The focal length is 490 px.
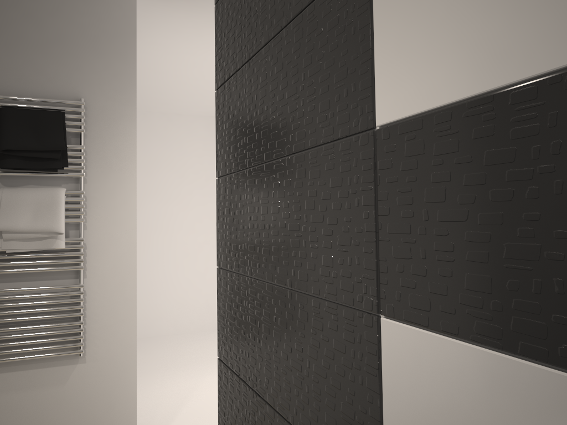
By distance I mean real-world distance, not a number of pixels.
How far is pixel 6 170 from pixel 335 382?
2.12m

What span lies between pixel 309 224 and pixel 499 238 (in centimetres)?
46

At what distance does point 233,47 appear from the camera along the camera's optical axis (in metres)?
1.40

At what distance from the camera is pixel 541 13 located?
0.48 meters

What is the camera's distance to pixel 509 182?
51 centimetres

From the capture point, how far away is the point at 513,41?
0.51 m

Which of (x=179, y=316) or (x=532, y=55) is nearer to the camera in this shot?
(x=532, y=55)

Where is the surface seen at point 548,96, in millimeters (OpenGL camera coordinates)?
(253, 96, -469)

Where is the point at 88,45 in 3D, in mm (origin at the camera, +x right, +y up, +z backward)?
(-1005, 779, -2535)

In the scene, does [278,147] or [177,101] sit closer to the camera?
[278,147]

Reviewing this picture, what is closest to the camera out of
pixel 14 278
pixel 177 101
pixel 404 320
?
pixel 404 320

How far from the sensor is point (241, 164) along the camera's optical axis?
4.34 feet

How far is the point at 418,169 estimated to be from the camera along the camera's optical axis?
64 centimetres

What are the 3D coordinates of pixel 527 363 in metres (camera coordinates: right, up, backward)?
(0.24, -0.17, -0.49)

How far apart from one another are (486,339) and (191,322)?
5.44 m

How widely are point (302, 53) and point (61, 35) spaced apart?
1.98 m

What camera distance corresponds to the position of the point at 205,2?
9.27ft

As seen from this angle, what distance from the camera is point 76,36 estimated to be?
2512mm

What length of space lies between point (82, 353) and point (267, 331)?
1.69m

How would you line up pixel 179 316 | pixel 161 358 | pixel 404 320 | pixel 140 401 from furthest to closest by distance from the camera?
pixel 179 316
pixel 161 358
pixel 140 401
pixel 404 320

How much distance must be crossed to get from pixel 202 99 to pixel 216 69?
11.9 feet

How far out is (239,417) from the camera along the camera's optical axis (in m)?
1.33

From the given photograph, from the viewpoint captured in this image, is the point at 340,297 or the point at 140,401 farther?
the point at 140,401
